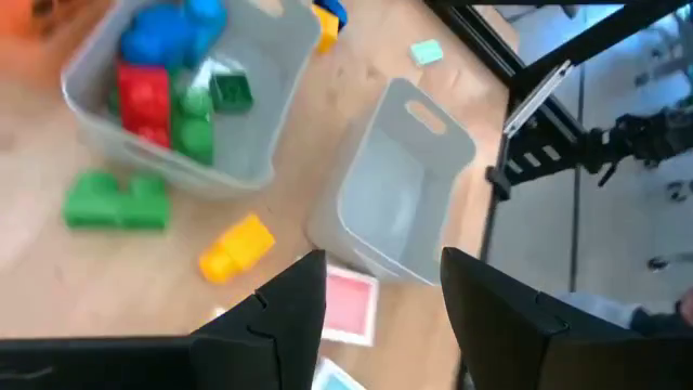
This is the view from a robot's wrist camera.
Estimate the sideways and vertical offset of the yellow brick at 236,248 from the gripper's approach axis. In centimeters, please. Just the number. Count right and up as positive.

(-10, -8)

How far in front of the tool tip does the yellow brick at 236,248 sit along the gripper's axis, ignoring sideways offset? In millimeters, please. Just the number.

152

